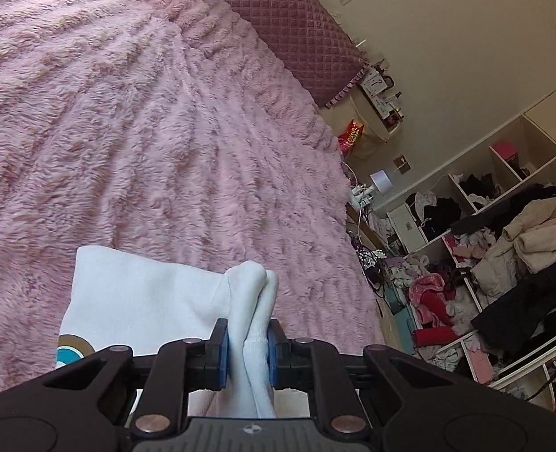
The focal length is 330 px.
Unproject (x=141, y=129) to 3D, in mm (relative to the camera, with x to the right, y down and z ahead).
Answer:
(-197, -145, 450)

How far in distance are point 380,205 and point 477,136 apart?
3.399 ft

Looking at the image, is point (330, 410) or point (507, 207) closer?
point (330, 410)

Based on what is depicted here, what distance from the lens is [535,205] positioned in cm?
175.9

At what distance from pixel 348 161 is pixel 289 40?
76.5 centimetres

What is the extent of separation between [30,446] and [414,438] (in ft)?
0.248

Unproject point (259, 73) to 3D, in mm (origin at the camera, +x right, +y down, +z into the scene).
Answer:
(-61, -592, 1206)

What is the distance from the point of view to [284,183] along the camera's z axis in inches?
34.63

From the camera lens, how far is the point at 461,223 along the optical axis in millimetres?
2175

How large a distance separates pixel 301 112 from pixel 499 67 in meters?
1.801

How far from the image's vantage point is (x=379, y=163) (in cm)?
237.2

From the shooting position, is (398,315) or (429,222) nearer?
(398,315)

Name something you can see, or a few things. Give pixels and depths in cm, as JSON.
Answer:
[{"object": "shaggy pink plush bedspread", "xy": [80, 137], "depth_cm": 32.4}, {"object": "small white cotton garment", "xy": [142, 297], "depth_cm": 16.6}]

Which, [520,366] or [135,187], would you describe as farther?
[520,366]

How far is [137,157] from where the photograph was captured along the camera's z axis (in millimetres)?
405

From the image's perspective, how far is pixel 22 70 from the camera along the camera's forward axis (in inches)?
11.19

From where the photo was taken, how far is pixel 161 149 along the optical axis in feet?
1.503

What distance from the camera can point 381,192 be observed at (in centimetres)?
141.3
